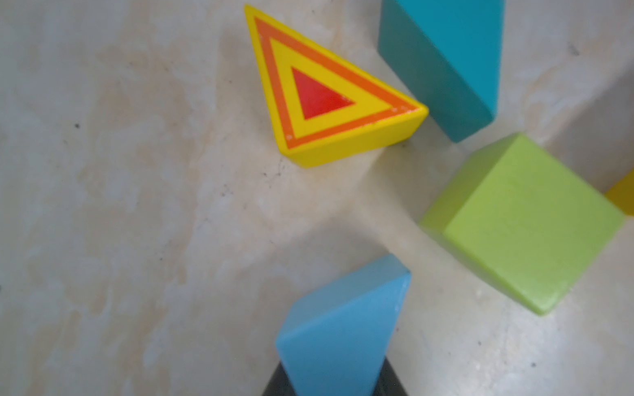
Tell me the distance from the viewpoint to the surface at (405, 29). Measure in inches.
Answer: 3 in
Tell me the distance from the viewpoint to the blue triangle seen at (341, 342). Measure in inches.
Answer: 3 in
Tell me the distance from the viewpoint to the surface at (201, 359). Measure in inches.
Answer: 4 in
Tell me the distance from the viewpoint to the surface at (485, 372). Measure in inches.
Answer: 3 in
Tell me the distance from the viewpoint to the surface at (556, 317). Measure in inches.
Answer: 3 in
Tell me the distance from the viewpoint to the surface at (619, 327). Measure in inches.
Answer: 3 in
